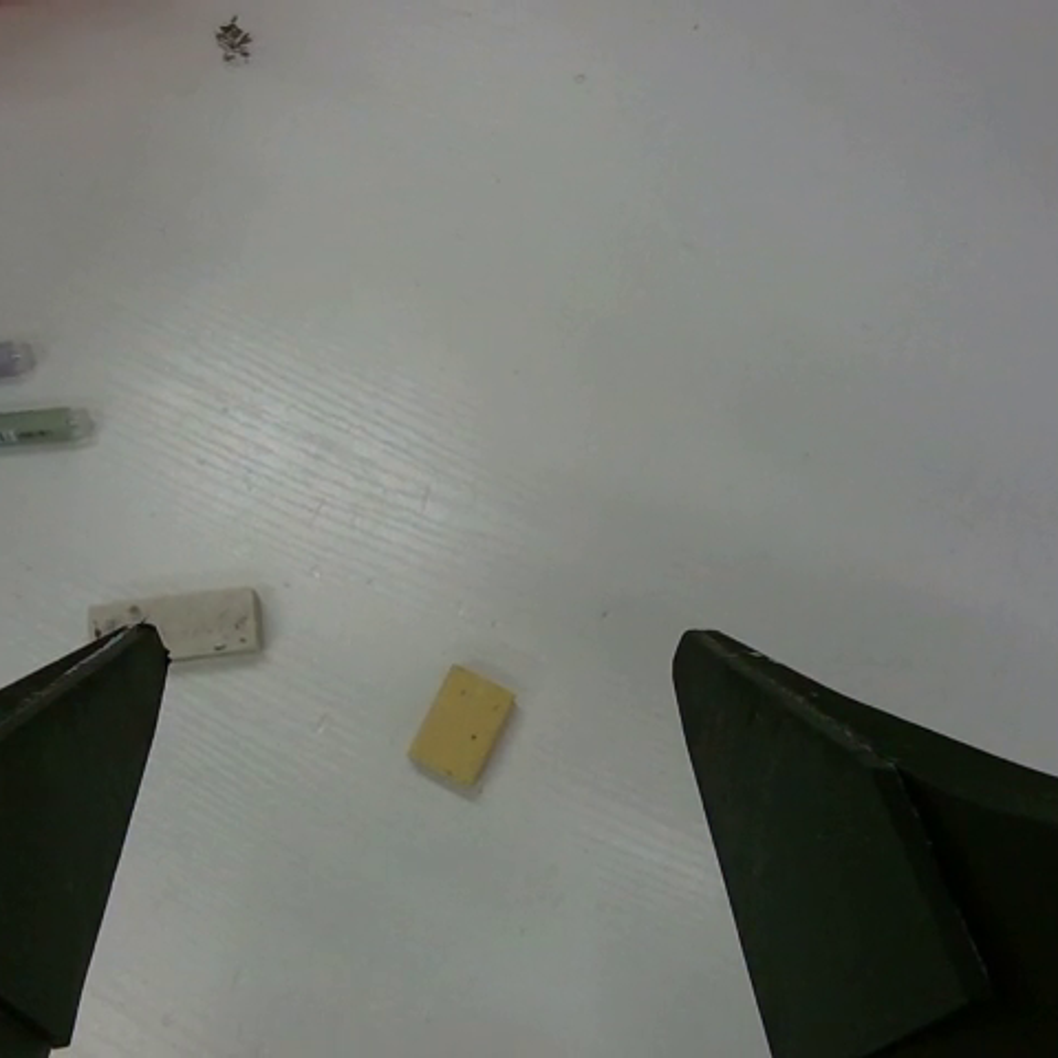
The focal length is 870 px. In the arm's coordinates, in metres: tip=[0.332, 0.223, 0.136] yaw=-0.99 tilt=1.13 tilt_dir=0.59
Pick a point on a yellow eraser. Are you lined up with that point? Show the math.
Yellow eraser: at (468, 717)
Spot straight below the gripper: (425, 703)
Error right in the picture ≈ 0.013 m
Error up in the picture ≈ -0.004 m
Picture right, in the arm's axes = (cos(yaw), sin(yaw)) = (cos(-0.99), sin(-0.99)) = (0.549, -0.836)
Picture up, in the arm's axes = (-sin(yaw), cos(yaw)) = (0.836, 0.549)
Move = error right × picture right + error up × picture up = 0.013 × (0.549, -0.836) + (-0.004) × (0.836, 0.549) = (0.004, -0.013) m
New position = tip + move = (0.332, 0.223) + (0.004, -0.013) = (0.336, 0.210) m
Length of the move = √(0.004² + (-0.013)²) = 0.014 m
Lined up (within 0.02 m)? 0.014 < 0.02, so yes
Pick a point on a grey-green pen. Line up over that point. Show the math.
Grey-green pen: at (56, 424)
Spot straight below the gripper: (425, 703)
Error right in the picture ≈ -0.127 m
Error up in the picture ≈ 0.095 m
Picture right, in the arm's axes = (cos(yaw), sin(yaw)) = (cos(-0.99), sin(-0.99)) = (0.549, -0.836)
Picture up, in the arm's axes = (-sin(yaw), cos(yaw)) = (0.836, 0.549)
Move = error right × picture right + error up × picture up = -0.127 × (0.549, -0.836) + 0.095 × (0.836, 0.549) = (0.010, 0.158) m
New position = tip + move = (0.332, 0.223) + (0.010, 0.158) = (0.342, 0.381) m
Length of the move = √(0.010² + 0.158²) = 0.158 m
Lined up before the move (within 0.02 m)? 0.158 ≥ 0.02, so no
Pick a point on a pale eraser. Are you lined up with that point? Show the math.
Pale eraser: at (203, 622)
Spot straight below the gripper: (425, 703)
Error right in the picture ≈ -0.070 m
Error up in the picture ≈ 0.025 m
Picture right, in the arm's axes = (cos(yaw), sin(yaw)) = (cos(-0.99), sin(-0.99)) = (0.549, -0.836)
Picture up, in the arm's axes = (-sin(yaw), cos(yaw)) = (0.836, 0.549)
Move = error right × picture right + error up × picture up = -0.070 × (0.549, -0.836) + 0.025 × (0.836, 0.549) = (-0.018, 0.072) m
New position = tip + move = (0.332, 0.223) + (-0.018, 0.072) = (0.314, 0.295) m
Length of the move = √((-0.018)² + 0.072²) = 0.074 m
Lined up (within 0.02 m)? 0.074 ≥ 0.02, so no
